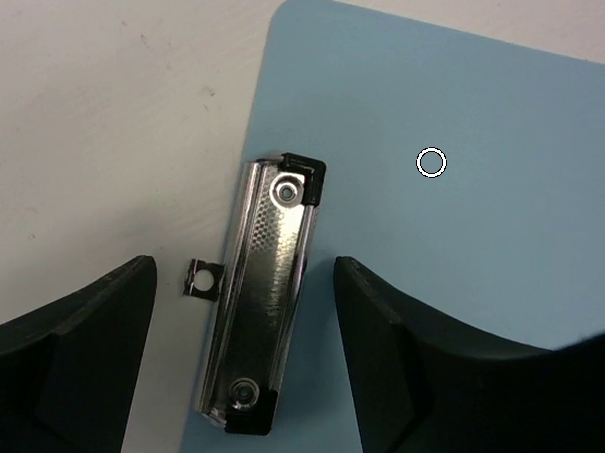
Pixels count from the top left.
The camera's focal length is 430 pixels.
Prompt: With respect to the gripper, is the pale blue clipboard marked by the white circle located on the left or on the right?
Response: The answer is right.

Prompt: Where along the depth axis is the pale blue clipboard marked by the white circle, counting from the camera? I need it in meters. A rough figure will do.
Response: 0.15 m.

